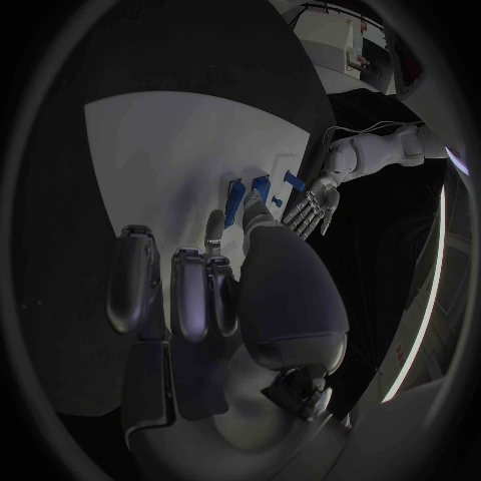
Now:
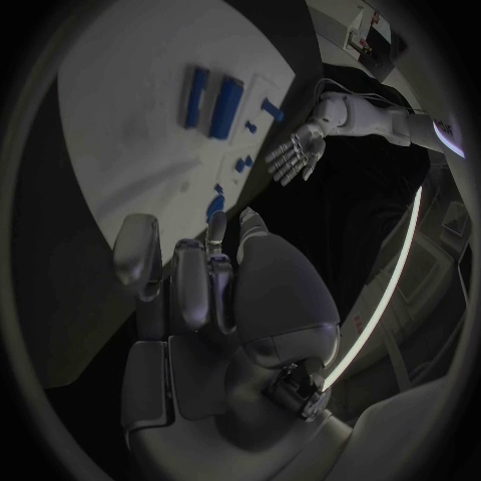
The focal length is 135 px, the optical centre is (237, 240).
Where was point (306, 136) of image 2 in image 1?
[320, 190]
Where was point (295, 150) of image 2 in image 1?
[311, 206]
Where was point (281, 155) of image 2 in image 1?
[298, 214]
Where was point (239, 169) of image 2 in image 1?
hidden
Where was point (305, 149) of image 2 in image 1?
[320, 203]
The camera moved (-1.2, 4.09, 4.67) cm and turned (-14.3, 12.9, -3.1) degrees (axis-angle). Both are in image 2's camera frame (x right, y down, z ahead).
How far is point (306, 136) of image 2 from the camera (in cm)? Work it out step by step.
Match in image 1: (320, 190)
Lens distortion: too large to triangulate
Depth: about 30.7 cm
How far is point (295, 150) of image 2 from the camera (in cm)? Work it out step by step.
Match in image 1: (311, 206)
Lens distortion: too large to triangulate
Depth: about 32.3 cm
